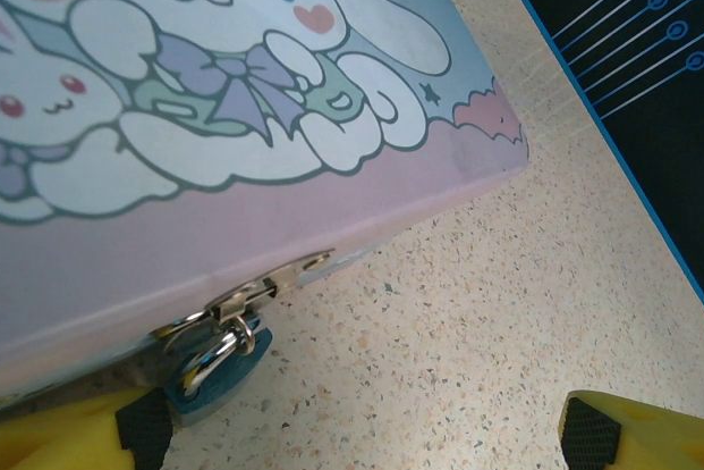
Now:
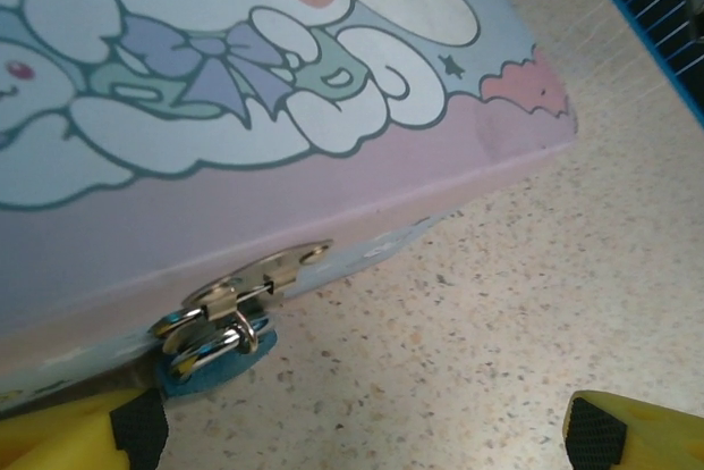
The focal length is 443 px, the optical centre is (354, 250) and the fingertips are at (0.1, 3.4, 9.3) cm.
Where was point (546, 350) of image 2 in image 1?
[482, 359]
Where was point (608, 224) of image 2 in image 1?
[540, 246]
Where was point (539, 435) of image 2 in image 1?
[473, 439]
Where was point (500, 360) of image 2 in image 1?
[440, 367]
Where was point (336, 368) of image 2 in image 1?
[284, 367]
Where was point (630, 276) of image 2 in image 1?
[558, 295]
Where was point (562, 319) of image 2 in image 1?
[498, 331]
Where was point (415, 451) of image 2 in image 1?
[357, 451]
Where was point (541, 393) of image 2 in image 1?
[476, 399]
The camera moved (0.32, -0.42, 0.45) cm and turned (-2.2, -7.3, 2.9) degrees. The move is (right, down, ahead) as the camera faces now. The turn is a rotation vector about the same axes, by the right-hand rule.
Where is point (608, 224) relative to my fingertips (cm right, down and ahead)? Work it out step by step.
Match in image 1: (540, 246)
Lens distortion: small
Without the rotation = (540, 246) rotated by (2.2, 7.3, -2.9) degrees = (610, 217)
Parallax in y = 217 − 224 = -7 px, too small to triangulate
Depth ≈ 24.3 cm
Right of the camera ≈ 14.1 cm
Down from the camera ≈ -1.4 cm
From the fingertips = (right, down, depth) − fingertips = (14.1, -1.4, 24.3) − (0.1, 3.4, 9.3) = (14.0, -4.8, 15.0) cm
Is that point where the fingertips would close? no
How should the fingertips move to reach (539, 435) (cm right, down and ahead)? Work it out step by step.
Match in image 1: (473, 439)
Lens distortion: small
Without the rotation = (473, 439) rotated by (2.2, 7.3, -2.9) degrees = (543, 419)
Parallax in y = 419 − 435 = -16 px
Pixels from centre = 419 − 250 = 169 px
Depth = (focal length × move down − pixels from centre × move ahead) ÷ parallax = (443 × (-0.42) − 169 × 0.45) ÷ (-16) = (-186.06 − 76.05) ÷ (-16) = -262.11 ÷ (-16) = 16.4 cm
Right of the camera = (x − centre x) × depth ÷ focal length = (539 − 354) × 16.4 ÷ 443 = 6.8 cm
Down from the camera = (y − centre y) × depth ÷ focal length = (435 − 250) × 16.4 ÷ 443 = 6.8 cm
From the fingertips = (right, down, depth) − fingertips = (6.8, 6.8, 16.4) − (0.1, 3.4, 9.3) = (6.7, 3.4, 7.1) cm
Is that point where the fingertips would close? no
